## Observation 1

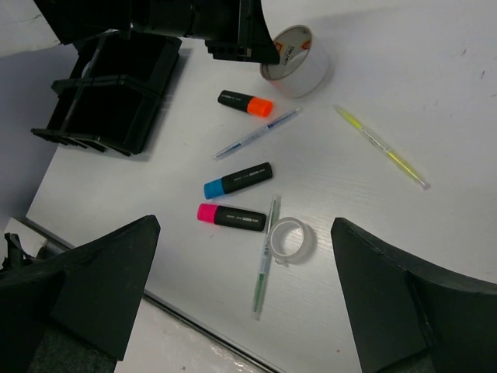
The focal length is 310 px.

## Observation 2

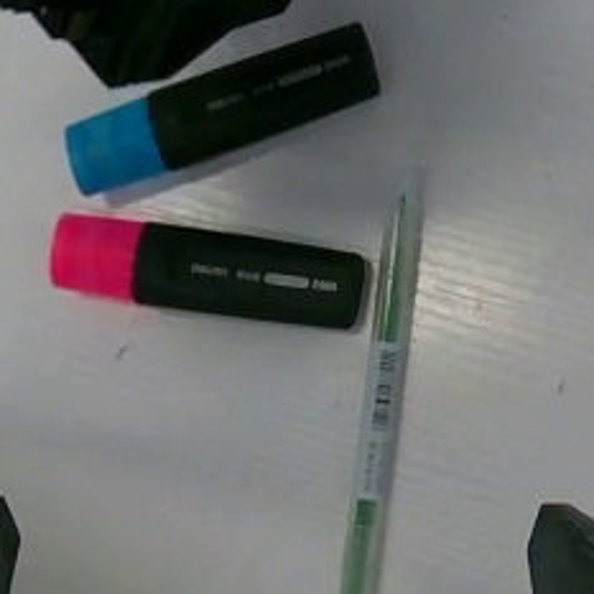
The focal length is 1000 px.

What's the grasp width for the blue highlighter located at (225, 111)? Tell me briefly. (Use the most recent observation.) 2.7 cm, roughly.
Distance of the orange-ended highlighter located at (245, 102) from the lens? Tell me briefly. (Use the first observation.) Maybe 46.2 cm.
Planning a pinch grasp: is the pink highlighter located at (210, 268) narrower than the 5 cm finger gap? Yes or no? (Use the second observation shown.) Yes.
